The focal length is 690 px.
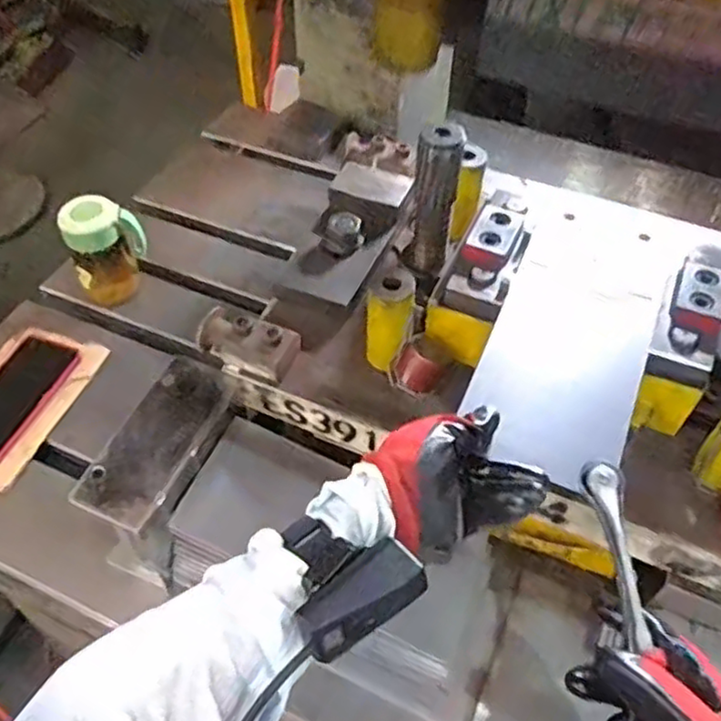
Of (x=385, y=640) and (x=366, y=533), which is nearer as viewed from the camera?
(x=366, y=533)

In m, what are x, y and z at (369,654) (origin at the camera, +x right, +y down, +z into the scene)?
(0.007, 0.249, 0.589)

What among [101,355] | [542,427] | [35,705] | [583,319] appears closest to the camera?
[35,705]

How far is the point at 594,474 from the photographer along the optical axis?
0.470 metres

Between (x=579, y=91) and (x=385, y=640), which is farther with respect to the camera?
(x=385, y=640)

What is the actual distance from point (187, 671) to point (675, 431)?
443mm

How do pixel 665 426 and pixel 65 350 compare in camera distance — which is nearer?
pixel 665 426

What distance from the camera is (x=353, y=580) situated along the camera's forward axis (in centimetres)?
37.1

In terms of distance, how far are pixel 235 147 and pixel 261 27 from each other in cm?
31.3

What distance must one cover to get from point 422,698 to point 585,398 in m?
0.284

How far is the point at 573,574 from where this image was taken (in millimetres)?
640

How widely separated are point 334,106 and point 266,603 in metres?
0.922

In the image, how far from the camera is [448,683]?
1.953 feet

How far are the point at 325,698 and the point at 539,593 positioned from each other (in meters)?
0.214

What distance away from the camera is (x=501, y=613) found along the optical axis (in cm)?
63.4

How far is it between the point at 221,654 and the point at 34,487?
1.492 feet

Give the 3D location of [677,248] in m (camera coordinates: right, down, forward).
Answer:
(0.293, -0.103, 0.640)

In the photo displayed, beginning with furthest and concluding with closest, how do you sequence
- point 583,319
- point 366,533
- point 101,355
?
1. point 101,355
2. point 583,319
3. point 366,533

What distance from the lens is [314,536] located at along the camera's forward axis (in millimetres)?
406

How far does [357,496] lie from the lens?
16.69 inches

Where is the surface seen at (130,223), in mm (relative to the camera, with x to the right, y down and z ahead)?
(-276, -165, 834)

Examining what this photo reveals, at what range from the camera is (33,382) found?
82.6 centimetres

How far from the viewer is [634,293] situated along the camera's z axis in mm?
597
